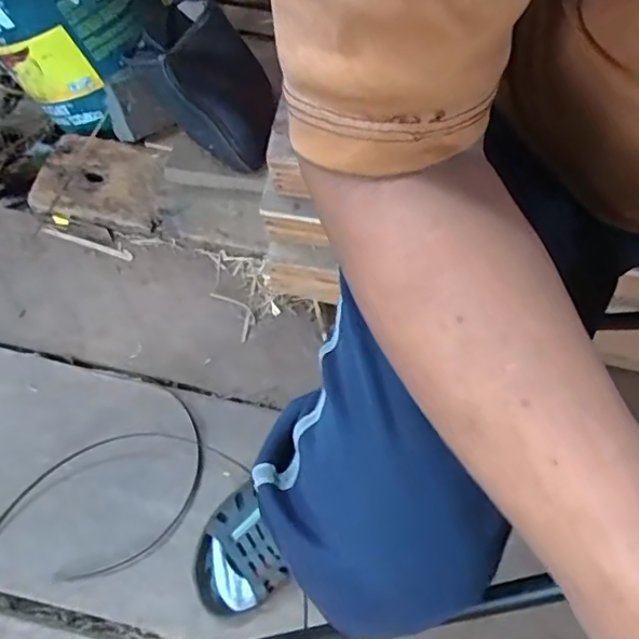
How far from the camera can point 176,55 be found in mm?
739

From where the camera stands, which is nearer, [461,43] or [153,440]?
[461,43]

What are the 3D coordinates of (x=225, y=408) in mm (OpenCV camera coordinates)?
(-115, 106, 753)

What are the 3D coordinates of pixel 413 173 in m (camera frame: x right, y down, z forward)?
(0.032, -0.050, 0.202)

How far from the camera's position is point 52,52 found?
32.04 inches

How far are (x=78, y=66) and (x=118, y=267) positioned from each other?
0.954ft

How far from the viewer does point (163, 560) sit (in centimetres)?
68.6

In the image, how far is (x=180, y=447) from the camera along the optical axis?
0.72m

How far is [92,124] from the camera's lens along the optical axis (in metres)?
0.91

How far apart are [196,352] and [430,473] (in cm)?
56.5

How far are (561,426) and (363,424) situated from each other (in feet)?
0.37

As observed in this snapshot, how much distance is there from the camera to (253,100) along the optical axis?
77.1cm

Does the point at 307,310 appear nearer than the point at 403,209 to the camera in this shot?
No

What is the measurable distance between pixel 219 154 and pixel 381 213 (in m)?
0.67

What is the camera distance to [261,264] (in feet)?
2.74

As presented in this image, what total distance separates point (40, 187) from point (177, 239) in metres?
0.21

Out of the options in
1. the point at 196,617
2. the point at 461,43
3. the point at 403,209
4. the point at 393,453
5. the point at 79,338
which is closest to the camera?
the point at 461,43

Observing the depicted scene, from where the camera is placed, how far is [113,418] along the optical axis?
74.8cm

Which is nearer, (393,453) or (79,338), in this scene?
(393,453)

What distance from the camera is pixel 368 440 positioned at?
27.7 cm

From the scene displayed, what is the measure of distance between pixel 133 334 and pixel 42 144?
46.8 cm

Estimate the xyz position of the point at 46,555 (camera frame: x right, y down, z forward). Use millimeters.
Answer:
(-296, 254, 691)

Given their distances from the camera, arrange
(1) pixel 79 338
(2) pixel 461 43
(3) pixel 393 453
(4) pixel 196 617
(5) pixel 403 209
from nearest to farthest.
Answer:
(2) pixel 461 43, (5) pixel 403 209, (3) pixel 393 453, (4) pixel 196 617, (1) pixel 79 338
